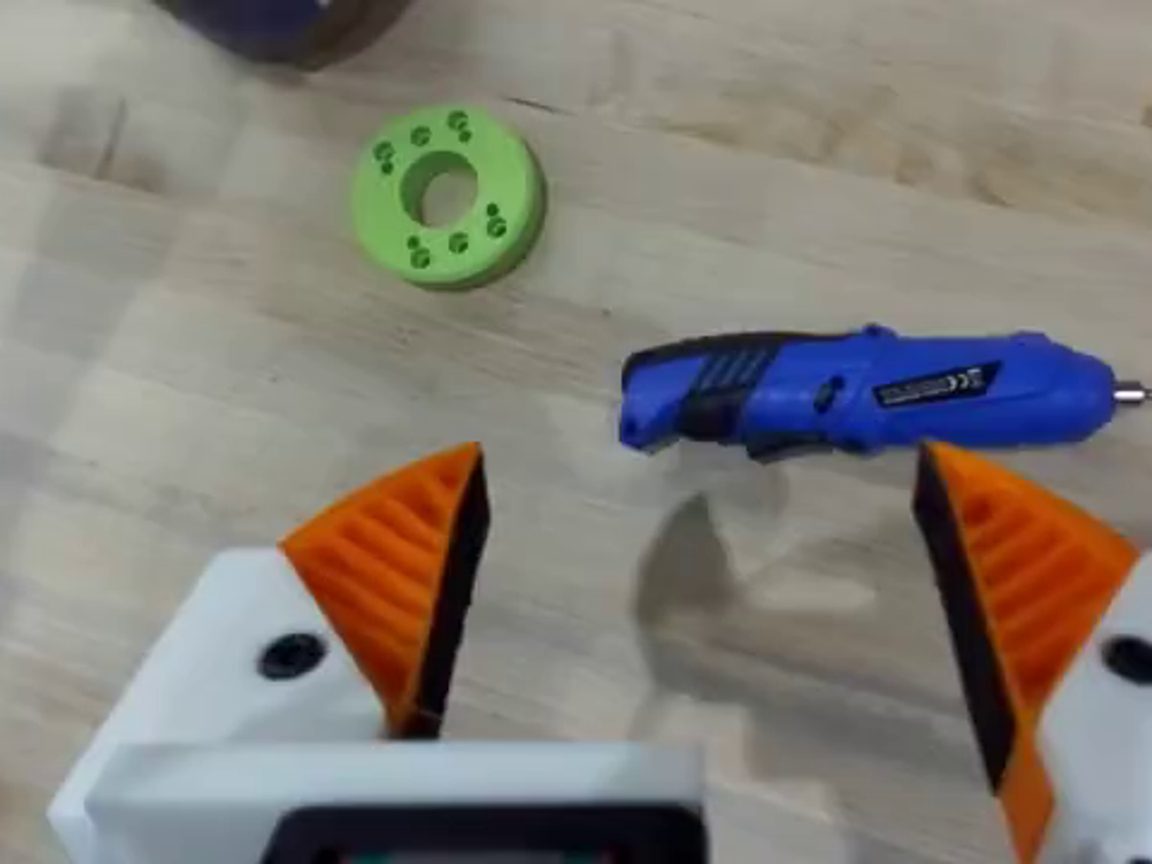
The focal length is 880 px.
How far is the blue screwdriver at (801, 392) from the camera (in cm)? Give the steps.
Physical size ≈ 19.9 cm
Edges: (623, 402), (1117, 377)
Size in the image = √((1117 - 623)² + (402 - 377)²) = 495 px
Distance from the camera = focal length · physical size / size in the image = 880 · 19.9 / 495 = 35.4 cm
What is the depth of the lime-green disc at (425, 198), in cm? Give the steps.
Physical size ≈ 9.0 cm
Edges: (354, 198), (543, 198)
Size in the image = 543 - 354 = 189 px
Distance from the camera = focal length · physical size / size in the image = 880 · 9.0 / 189 = 41.9 cm
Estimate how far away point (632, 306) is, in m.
0.414
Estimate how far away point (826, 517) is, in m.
0.390
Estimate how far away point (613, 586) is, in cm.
39.7
